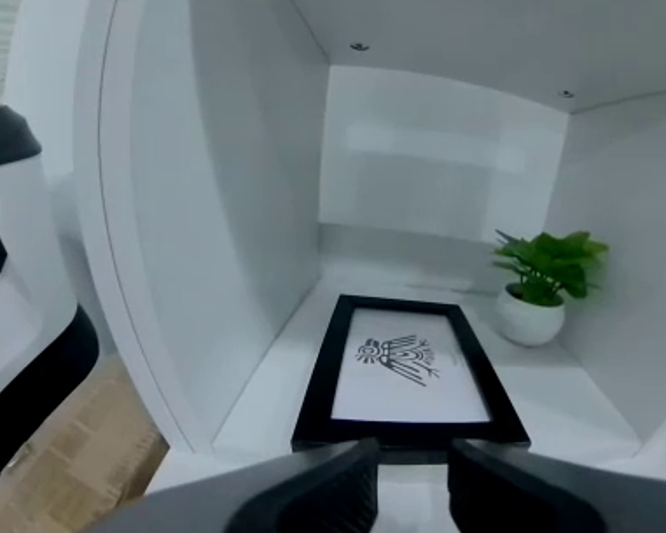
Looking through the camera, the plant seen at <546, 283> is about 15.9 cm away.
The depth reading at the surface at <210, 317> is 12.6 cm.
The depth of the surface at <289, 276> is 22.4 cm.
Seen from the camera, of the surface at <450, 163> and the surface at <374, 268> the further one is the surface at <374, 268>.
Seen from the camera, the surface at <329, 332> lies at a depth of 19.1 cm.
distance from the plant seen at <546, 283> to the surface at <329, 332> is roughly 17.2 cm
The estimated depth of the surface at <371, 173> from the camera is 27.5 cm.
